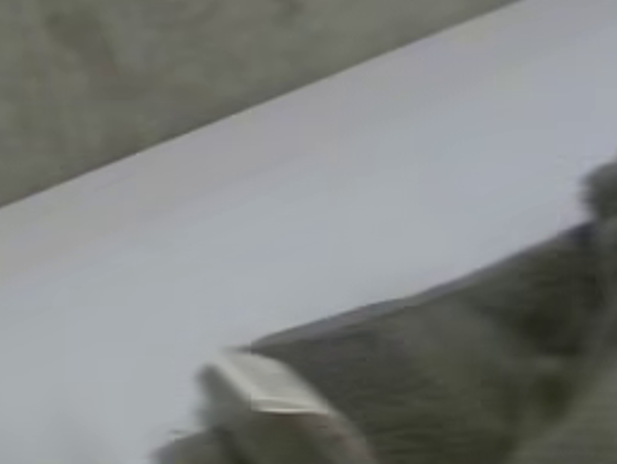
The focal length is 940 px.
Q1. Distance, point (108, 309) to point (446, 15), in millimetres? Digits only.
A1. 512

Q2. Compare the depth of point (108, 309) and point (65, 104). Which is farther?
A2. point (65, 104)

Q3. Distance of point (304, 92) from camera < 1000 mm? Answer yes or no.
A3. yes

